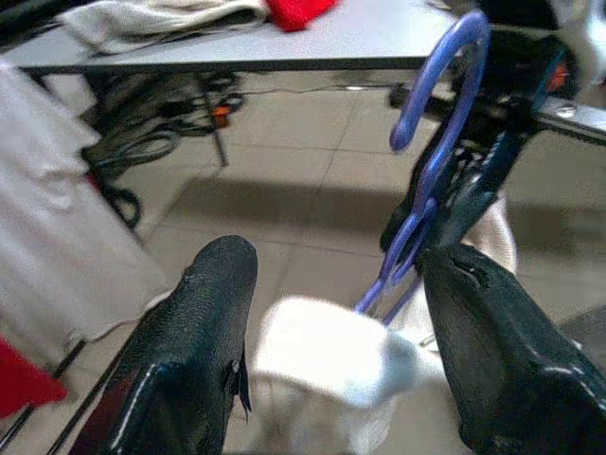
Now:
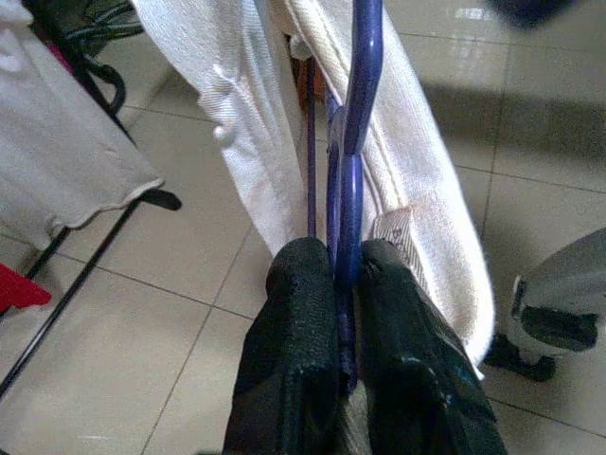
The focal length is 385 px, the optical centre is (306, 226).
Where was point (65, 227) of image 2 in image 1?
[81, 341]
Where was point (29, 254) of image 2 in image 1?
[43, 368]
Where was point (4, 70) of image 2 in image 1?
[57, 207]
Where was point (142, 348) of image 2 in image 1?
out of view
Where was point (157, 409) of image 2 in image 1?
out of view
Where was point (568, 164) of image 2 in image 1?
[542, 261]
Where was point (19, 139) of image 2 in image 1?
[56, 262]
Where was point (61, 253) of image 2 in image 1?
[75, 366]
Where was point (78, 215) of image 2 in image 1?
[97, 329]
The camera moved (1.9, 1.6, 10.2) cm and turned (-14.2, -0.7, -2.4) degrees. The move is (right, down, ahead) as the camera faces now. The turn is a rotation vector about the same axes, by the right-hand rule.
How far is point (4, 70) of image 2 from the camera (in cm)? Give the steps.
In image 1: (57, 207)
Lens distortion: small
Corrected for the turn = (57, 207) rotated by (14.2, 0.7, 2.4) degrees = (55, 98)
Disparity in x = 55 - 4 = 51 px
Pixels from centre = 55 - 306 = -251 px
Depth = (focal length · move right - pixels from centre · move ahead) / disparity = (385 · 1.9 - (-251) · 10.2) / 51 = (731.5 - (-2560.2)) / 51 = 3291.7 / 51 = 64.5 cm
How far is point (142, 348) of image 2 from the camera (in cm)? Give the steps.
In image 1: out of view, so can't triangulate
Estimated depth ≈ 85.2 cm
